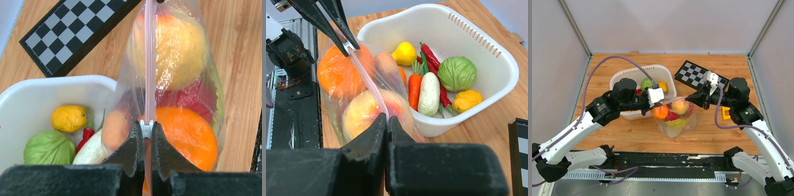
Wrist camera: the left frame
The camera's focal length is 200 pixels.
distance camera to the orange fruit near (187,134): 16.1 centimeters
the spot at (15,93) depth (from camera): 38.9 centimeters
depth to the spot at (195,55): 16.2 centimeters
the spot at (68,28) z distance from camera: 53.0 centimeters
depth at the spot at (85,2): 53.4 centimeters
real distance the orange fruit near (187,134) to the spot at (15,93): 34.4 centimeters
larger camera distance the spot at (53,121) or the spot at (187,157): the spot at (53,121)
